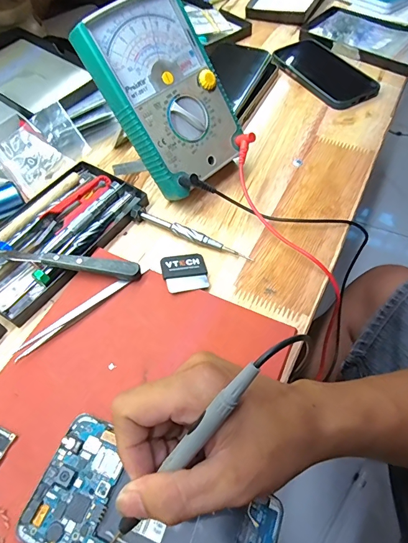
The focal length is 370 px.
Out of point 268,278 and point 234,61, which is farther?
point 234,61

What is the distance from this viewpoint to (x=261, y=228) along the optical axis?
1.174ft

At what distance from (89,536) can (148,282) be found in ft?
0.595

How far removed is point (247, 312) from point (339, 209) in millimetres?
155

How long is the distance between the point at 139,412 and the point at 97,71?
0.930ft

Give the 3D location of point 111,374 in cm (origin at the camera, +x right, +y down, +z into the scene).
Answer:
(-7.0, 7.8, 27.8)

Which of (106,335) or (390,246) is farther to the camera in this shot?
(390,246)

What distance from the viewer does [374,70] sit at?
518 mm

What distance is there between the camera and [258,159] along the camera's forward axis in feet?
1.367

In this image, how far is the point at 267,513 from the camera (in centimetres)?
22.4

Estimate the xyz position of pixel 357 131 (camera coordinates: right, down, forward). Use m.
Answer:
(0.183, -0.167, 0.438)

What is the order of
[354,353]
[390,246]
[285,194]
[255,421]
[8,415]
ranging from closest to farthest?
[255,421] < [8,415] < [285,194] < [354,353] < [390,246]

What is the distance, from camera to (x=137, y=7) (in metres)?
0.323

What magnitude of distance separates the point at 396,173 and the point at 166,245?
4.518 ft

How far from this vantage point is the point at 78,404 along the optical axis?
0.872 ft

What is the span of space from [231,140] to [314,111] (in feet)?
0.497

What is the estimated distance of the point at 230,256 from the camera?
341 mm

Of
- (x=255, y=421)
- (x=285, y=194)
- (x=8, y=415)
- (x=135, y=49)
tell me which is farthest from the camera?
(x=285, y=194)

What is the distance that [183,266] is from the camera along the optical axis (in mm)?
332

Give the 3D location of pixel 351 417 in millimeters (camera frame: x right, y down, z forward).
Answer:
(87, 87, 218)

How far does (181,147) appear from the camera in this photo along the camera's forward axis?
1.155 feet

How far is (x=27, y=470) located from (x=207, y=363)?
0.153 metres

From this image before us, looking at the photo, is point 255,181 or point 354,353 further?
point 354,353
